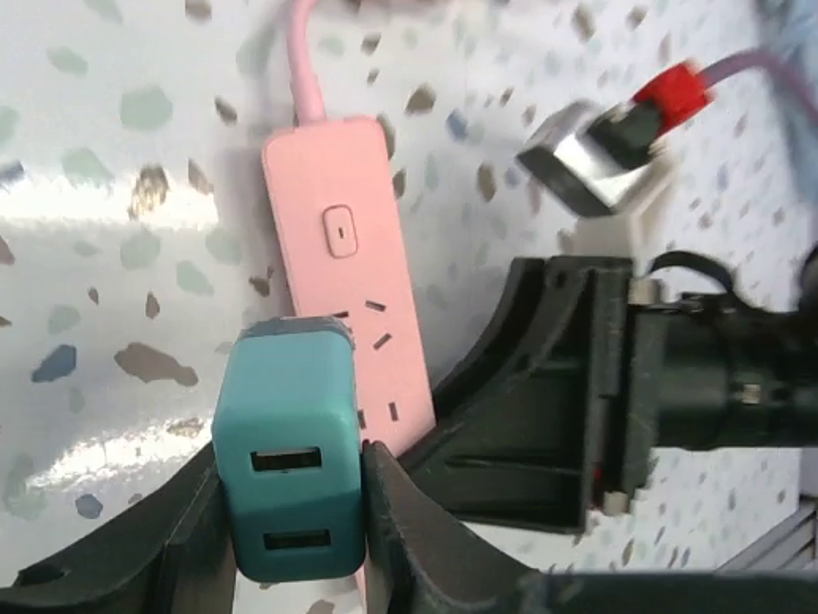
With the gripper camera view in mind, would the teal USB charger plug be wider than 5.9 centimeters?
Answer:
No.
Tell me whether the teal USB charger plug has to head closer to the camera or farther from the camera to reach the pink power strip.
Answer:
farther
To reach the pink power strip, which vertical direction in the picture must the teal USB charger plug travel?
Answer:
up
